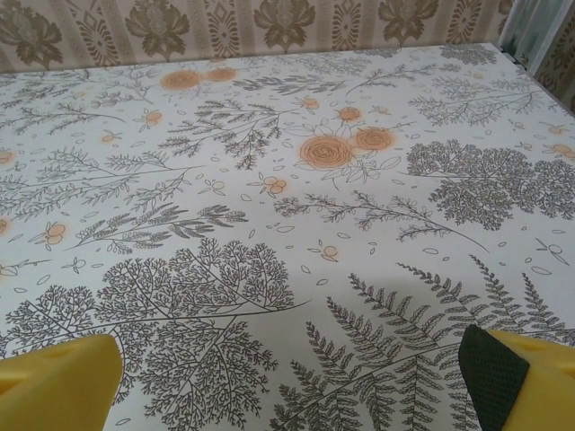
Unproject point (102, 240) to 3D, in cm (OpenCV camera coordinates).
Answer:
(-11.7, 1.6, 21.8)

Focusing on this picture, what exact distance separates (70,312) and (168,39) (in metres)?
0.33

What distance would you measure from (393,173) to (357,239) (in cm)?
6.7

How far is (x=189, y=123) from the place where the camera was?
0.30m

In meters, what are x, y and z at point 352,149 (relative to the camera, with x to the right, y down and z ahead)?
(0.048, -0.051, 0.271)

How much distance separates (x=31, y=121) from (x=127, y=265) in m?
0.20

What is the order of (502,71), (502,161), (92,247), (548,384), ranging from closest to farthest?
(548,384)
(92,247)
(502,161)
(502,71)

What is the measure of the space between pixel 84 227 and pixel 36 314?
0.199 ft

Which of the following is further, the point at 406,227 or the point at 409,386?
the point at 406,227

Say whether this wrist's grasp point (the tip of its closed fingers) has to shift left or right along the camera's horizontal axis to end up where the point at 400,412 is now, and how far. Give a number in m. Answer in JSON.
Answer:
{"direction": "right", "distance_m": 0.047}

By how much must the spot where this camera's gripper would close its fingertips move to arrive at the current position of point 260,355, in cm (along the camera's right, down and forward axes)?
(-1.5, 3.2, 7.6)

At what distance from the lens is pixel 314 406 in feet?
0.50

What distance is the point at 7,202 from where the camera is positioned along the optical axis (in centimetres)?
24.3

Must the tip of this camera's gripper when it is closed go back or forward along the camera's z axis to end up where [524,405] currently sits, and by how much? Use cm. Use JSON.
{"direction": "back", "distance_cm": 2.2}

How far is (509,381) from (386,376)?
93 millimetres

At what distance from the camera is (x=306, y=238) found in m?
0.21

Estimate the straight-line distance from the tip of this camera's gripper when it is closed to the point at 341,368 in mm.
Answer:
82

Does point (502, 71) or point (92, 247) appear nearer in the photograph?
point (92, 247)

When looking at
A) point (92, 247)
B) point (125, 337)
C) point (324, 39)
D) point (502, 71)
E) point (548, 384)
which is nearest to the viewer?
point (548, 384)

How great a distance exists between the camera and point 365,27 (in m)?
0.40

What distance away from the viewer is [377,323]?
178 mm

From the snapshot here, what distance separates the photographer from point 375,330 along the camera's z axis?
0.17 metres

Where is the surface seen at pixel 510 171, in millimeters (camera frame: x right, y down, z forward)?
(159, -31, 250)

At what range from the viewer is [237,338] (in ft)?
0.57

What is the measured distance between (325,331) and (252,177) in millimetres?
124

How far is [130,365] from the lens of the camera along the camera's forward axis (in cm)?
16.7
